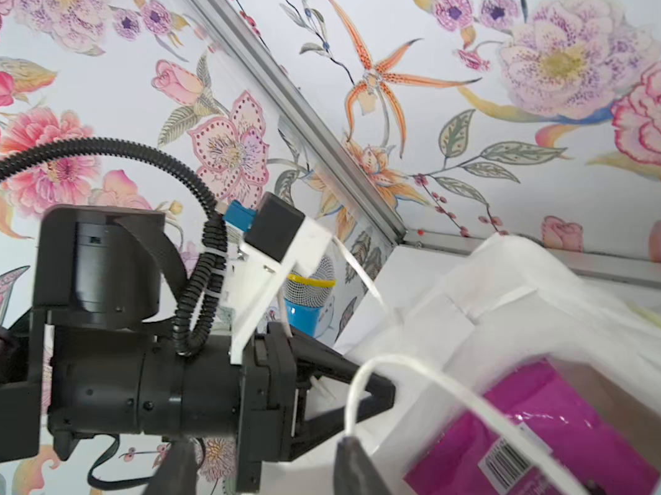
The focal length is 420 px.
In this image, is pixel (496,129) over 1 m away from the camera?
no
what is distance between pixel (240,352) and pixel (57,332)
around 0.102 m
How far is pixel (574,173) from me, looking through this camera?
around 0.483 m
